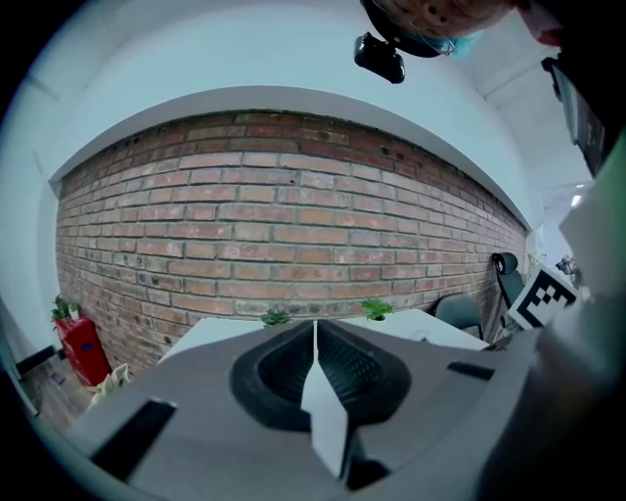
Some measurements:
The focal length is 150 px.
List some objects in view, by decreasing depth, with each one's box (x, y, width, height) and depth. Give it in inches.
green potted plant: [361, 298, 32, 23]; 14.6 in
green potted plant: [261, 308, 30, 19]; 12.7 in

